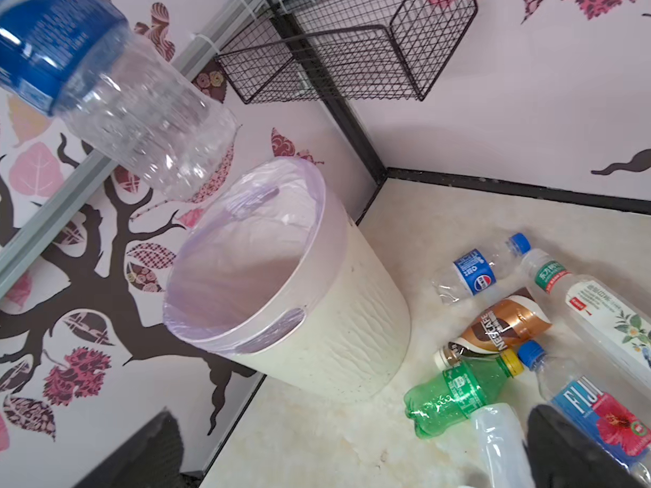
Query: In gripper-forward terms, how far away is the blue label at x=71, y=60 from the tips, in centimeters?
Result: 12.5 centimeters.
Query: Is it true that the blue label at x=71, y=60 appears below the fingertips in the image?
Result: No.
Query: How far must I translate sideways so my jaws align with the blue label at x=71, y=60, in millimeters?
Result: Left by 131 millimeters.
